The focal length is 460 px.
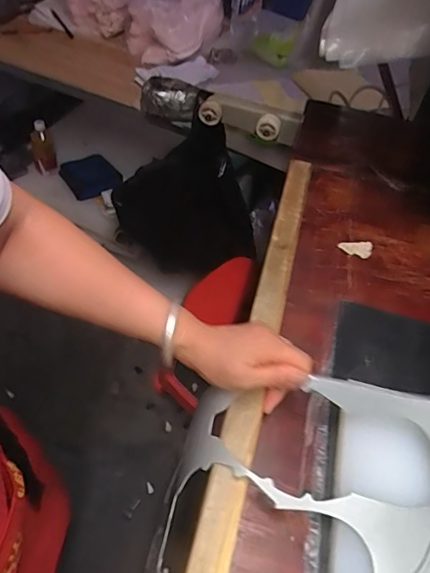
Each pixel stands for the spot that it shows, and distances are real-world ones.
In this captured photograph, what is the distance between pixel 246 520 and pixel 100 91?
1.016 metres

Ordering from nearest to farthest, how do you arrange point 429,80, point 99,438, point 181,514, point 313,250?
point 181,514 < point 313,250 < point 429,80 < point 99,438

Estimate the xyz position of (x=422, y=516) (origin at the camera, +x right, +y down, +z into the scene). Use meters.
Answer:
(0.168, 0.185, 0.382)

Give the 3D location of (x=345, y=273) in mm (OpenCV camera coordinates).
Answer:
(164, -17, 577)

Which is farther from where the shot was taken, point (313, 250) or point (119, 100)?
point (119, 100)

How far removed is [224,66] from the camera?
1126mm

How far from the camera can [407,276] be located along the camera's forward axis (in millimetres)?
586

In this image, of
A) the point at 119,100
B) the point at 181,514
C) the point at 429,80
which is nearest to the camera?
the point at 181,514

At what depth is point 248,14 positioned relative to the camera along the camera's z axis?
1.171m

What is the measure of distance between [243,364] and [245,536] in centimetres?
14.3

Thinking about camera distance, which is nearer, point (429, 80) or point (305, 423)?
point (305, 423)

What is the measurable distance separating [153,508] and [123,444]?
0.184 m

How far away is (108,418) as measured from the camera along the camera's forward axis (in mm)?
1302

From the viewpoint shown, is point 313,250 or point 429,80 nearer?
point 313,250

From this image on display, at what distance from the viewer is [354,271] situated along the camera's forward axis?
582 millimetres

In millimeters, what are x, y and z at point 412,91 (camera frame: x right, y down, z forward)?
(437, -431, 998)

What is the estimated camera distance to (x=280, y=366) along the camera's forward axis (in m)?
0.419

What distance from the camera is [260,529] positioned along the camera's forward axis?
0.407m

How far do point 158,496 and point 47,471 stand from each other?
0.527m

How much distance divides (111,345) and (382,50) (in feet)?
3.660

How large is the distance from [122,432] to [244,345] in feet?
3.184

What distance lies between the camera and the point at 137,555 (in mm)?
1089

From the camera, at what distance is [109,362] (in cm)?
139.7
